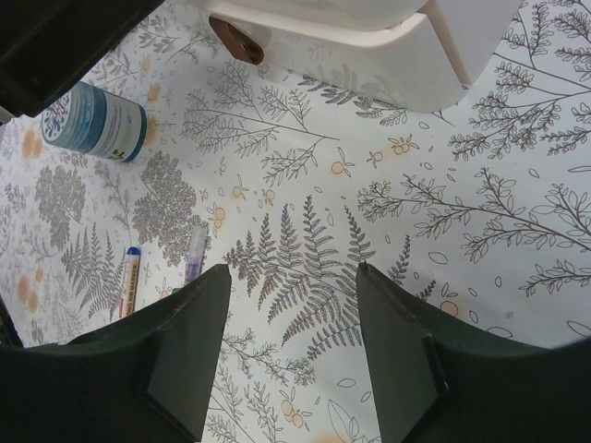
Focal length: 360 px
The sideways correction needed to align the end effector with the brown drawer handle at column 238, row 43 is 1.4 inches left.
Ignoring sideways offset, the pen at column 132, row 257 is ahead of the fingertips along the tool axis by 4.5 inches.
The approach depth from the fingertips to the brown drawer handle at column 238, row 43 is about 5.8 inches.
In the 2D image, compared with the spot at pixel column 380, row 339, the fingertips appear higher.
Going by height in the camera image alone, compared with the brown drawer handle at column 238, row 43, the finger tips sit lower.
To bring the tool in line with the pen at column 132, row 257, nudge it left.
